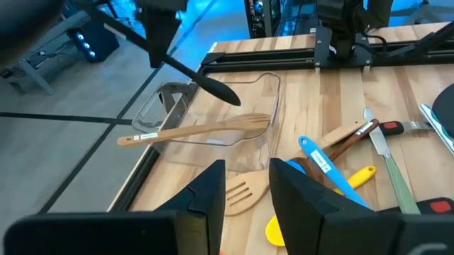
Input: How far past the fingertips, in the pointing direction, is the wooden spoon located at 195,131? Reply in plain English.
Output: Close to 11.4 in.
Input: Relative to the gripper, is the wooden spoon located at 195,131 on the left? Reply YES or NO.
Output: YES
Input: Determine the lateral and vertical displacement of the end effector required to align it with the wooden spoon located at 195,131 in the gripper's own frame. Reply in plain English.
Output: Shift 2.8 in left and 3.5 in down.
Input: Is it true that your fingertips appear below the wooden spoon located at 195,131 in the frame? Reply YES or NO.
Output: YES.
